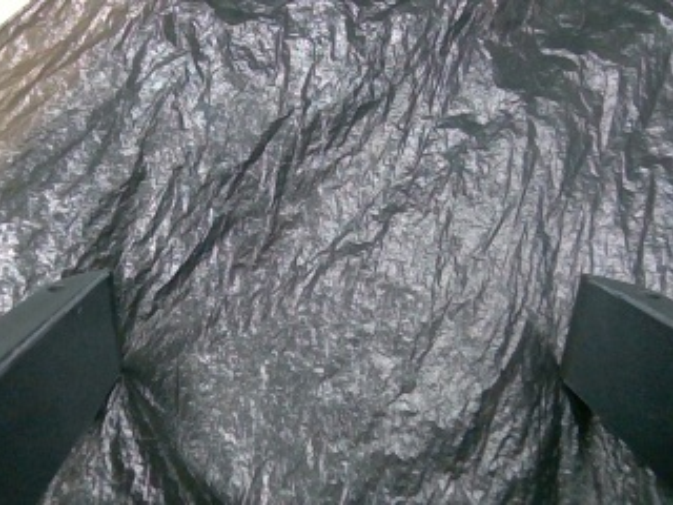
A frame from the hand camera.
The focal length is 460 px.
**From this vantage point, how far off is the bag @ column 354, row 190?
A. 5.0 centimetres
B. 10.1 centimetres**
B

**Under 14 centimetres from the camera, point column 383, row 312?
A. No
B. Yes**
B

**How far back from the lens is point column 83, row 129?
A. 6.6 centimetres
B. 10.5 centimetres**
B

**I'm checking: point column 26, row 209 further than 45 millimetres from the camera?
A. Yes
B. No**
A

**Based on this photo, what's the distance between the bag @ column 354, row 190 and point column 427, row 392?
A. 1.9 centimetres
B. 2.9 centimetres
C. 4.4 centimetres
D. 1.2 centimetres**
C

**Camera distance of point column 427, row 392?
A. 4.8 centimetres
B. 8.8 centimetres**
B

